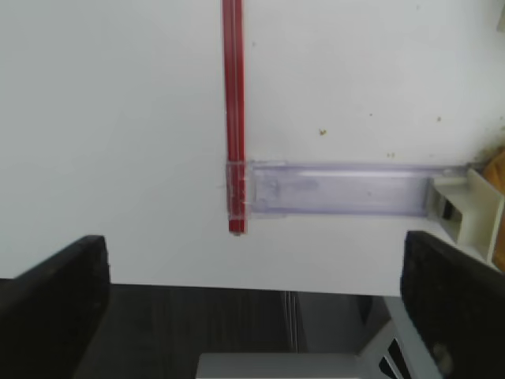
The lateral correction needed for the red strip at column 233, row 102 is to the left.
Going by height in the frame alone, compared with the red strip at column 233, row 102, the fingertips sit lower.
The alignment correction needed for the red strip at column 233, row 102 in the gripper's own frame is 1.1 centimeters left and 2.6 centimeters up.
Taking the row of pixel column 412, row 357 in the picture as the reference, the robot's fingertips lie above it.
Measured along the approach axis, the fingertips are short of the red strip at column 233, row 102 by 12.0 centimeters.
